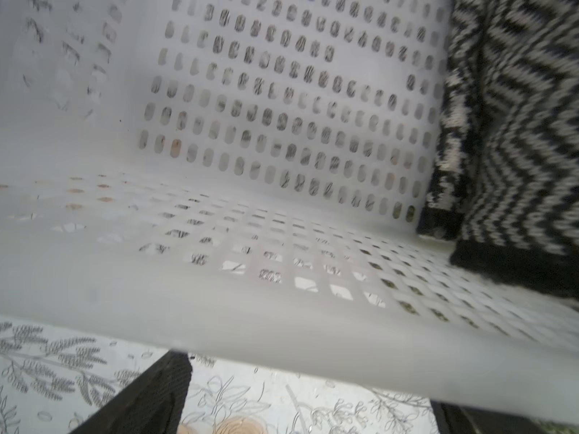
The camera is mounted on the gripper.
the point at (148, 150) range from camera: 0.153 m.
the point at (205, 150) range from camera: 0.154 m.
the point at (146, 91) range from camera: 0.152 m.
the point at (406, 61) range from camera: 0.157 m.
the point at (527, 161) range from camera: 0.095 m.
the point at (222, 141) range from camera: 0.155 m.
